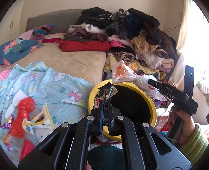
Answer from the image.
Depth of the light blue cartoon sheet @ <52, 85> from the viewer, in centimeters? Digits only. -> 28.0
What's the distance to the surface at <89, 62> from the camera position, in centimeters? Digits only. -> 52.2
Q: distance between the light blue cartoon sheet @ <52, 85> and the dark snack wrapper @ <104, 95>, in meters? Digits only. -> 0.263
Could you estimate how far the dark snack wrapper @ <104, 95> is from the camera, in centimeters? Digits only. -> 12.7
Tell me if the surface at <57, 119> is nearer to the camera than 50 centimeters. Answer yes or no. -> Yes
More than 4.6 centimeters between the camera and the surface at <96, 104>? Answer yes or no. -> Yes
